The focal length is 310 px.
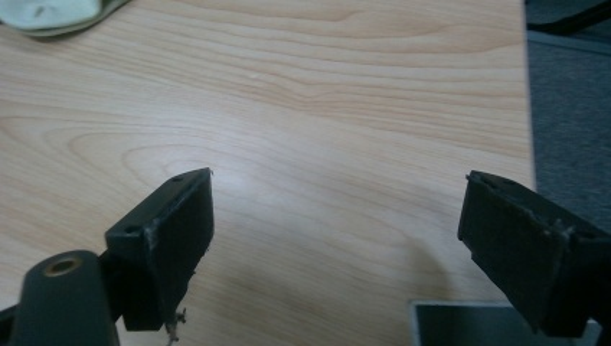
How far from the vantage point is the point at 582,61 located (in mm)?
1006

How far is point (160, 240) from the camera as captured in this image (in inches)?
2.58

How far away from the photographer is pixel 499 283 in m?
0.078

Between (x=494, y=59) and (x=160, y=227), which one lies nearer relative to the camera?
(x=160, y=227)

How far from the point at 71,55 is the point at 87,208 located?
10.6 cm

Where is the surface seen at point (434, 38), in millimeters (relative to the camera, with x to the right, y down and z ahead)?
(72, -74, 172)

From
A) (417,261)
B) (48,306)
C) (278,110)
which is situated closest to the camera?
(48,306)

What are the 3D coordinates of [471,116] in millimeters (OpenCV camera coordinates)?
(77, -26, 143)

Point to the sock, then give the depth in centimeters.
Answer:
(52, 16), 18.3 centimeters

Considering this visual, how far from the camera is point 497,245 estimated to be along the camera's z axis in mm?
78

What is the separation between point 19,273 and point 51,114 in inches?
3.16

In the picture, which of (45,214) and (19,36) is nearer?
(45,214)

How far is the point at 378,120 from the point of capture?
14.4 centimetres

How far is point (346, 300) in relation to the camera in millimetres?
105

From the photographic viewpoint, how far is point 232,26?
0.185 metres

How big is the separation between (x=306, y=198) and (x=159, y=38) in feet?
0.447

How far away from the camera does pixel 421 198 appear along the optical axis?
0.405ft
